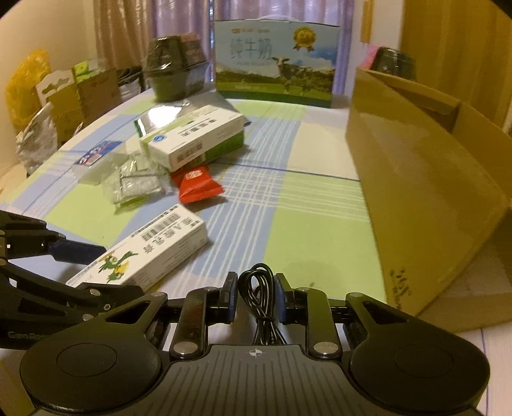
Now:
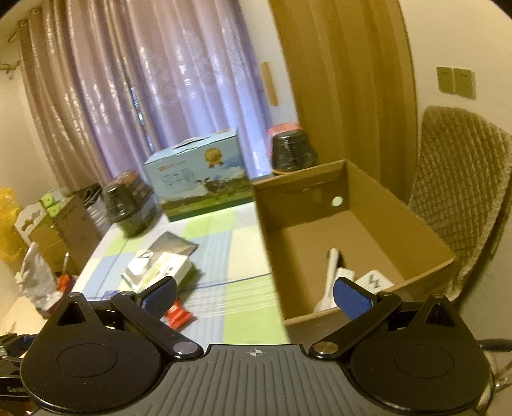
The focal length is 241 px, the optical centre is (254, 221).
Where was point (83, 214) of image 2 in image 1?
[114, 90]
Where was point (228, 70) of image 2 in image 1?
out of view
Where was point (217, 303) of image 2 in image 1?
[266, 189]
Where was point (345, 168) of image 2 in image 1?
[458, 108]
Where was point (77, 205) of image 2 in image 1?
[111, 79]
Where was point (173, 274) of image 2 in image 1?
[214, 128]
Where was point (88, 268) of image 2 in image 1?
[96, 123]
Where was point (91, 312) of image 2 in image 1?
on the gripper
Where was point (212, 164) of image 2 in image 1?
[299, 45]
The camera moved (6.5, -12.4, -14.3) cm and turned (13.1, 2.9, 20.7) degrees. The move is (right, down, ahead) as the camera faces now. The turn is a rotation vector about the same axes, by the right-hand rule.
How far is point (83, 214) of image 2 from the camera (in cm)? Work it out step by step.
In image 1: (114, 90)
Lens distortion: too large to triangulate
Depth by eye ≈ 127.6 cm
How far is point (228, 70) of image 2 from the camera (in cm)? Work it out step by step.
In image 1: out of view, so can't triangulate
Depth by eye ≈ 126.8 cm
